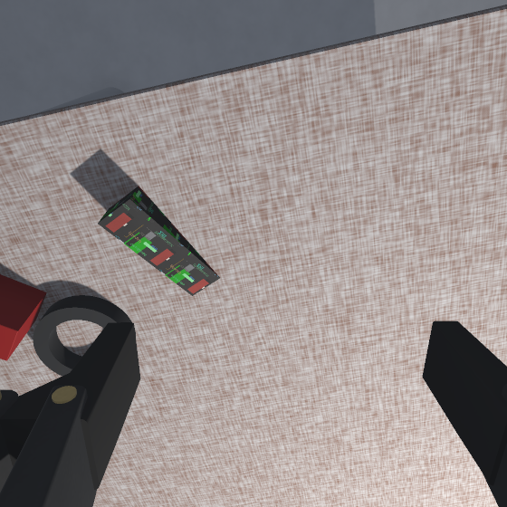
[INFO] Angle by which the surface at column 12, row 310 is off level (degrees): 90
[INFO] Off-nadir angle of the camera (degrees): 28
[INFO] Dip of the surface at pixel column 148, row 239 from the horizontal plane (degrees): 16
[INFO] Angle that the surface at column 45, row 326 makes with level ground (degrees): 0
